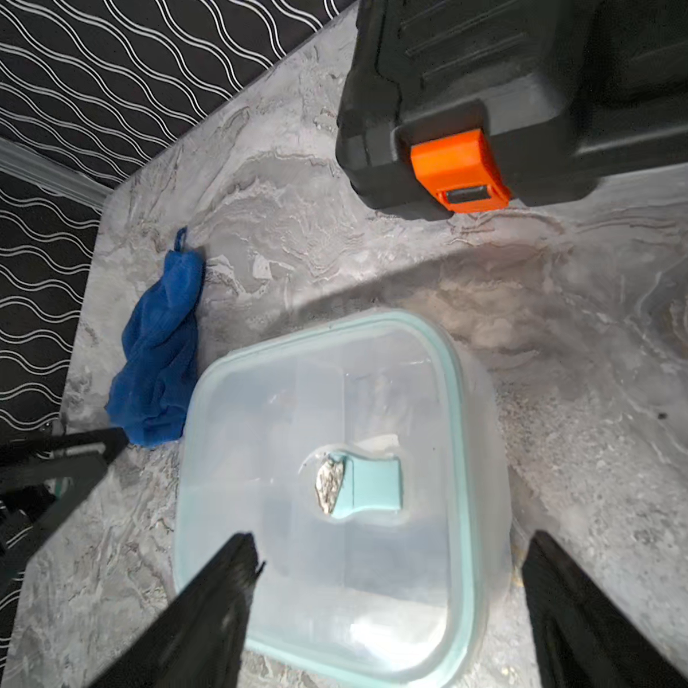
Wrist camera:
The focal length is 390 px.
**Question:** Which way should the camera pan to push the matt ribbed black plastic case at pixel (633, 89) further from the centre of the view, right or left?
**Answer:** left

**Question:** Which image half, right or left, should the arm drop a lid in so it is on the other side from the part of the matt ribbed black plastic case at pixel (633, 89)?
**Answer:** left

